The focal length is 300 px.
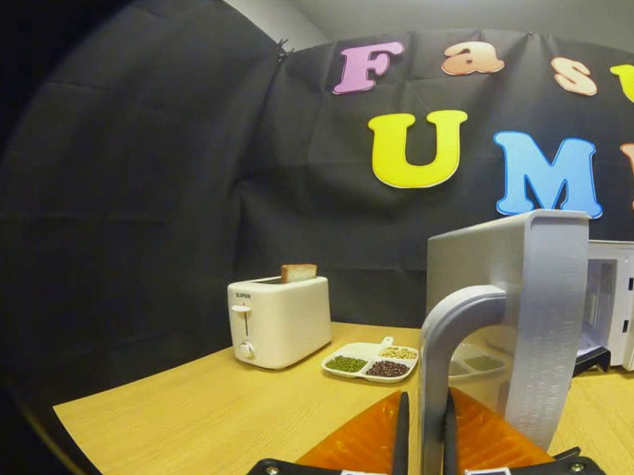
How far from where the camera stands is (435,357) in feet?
0.341

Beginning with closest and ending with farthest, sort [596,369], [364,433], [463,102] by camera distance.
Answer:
[364,433] → [596,369] → [463,102]

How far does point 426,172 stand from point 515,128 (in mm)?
331

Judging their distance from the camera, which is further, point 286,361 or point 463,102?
point 463,102

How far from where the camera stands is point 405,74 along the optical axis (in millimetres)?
942

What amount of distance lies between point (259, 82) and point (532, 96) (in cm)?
104.3

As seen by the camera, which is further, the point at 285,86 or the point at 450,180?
the point at 285,86

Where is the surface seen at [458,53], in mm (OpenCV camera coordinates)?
(437, -840, 875)

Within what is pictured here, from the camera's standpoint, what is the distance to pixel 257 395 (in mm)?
362

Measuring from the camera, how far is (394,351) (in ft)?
1.572

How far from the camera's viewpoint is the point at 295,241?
38.10 inches

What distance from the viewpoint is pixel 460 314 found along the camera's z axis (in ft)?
0.346

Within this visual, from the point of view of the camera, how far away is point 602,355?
0.846 feet

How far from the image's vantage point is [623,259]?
0.819ft

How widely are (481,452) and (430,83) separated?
3.722 ft

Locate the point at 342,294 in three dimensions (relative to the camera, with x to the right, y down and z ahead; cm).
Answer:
(7.3, 19.2, 87.6)

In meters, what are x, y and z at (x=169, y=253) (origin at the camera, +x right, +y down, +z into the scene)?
(-0.451, 0.035, 0.830)

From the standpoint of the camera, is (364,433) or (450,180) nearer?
(364,433)

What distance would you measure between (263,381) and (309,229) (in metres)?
0.617

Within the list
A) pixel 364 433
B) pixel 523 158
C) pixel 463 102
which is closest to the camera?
pixel 364 433

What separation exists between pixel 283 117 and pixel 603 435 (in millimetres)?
1307

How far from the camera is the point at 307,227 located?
961 millimetres

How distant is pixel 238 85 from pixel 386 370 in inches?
47.06
